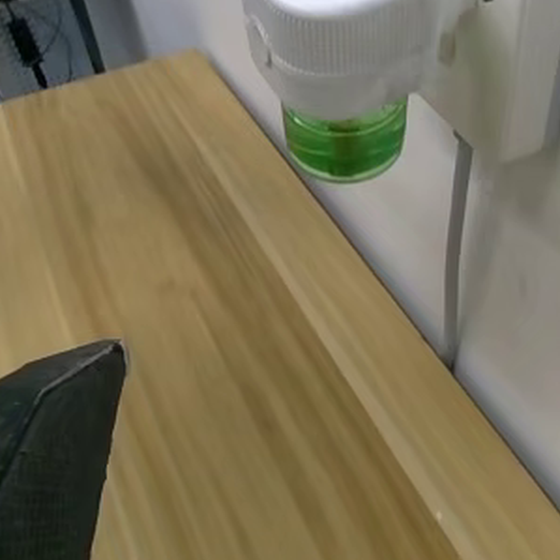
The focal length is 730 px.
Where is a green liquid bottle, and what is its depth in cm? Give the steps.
Position in the image: (347, 135)
Edges: (289, 147), (403, 139)
Span in pixels = √((403 − 289)² + (147 − 139)²) = 114 px
True span ≈ 3.6 cm
Distance from the camera = focal length × true span ÷ span in pixels = 730 × 3.6 ÷ 114 = 23.1 cm
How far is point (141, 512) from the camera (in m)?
0.38
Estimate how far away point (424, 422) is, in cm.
39.7
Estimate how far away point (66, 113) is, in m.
0.68
